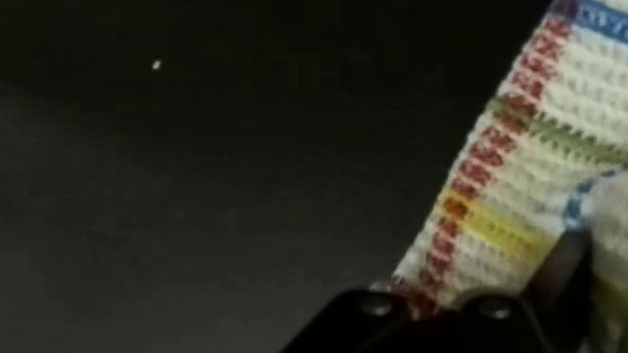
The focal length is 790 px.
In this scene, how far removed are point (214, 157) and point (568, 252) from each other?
0.17 m

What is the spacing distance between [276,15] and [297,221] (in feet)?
0.23

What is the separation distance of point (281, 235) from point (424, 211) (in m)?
0.06

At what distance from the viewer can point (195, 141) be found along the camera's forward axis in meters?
0.30

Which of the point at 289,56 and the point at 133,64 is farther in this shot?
the point at 133,64

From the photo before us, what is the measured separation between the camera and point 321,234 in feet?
0.86

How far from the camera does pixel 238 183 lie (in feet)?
0.95

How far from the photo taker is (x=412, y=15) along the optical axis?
0.788 ft

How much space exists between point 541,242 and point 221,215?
0.510 ft

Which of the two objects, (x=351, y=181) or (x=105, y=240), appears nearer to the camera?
(x=351, y=181)

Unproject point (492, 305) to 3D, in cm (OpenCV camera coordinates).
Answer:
(2.9, 2.1, 12.4)

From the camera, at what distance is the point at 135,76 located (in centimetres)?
32.7

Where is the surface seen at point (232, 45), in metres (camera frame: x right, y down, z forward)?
(-0.028, -0.046, 0.291)

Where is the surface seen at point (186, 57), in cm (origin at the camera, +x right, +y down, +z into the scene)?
(-4.6, -4.4, 30.7)

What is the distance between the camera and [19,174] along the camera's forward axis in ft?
1.25

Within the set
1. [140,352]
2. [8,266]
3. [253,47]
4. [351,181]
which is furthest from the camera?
[8,266]

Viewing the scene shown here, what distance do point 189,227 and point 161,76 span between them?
5.9cm

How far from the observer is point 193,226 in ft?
1.00

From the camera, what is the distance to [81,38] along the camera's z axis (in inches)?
13.76

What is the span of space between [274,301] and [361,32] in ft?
0.32

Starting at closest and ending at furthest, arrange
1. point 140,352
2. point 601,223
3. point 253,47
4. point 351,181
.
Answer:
point 601,223 < point 351,181 < point 253,47 < point 140,352

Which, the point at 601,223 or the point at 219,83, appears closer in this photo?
the point at 601,223

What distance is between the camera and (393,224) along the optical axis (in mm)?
244
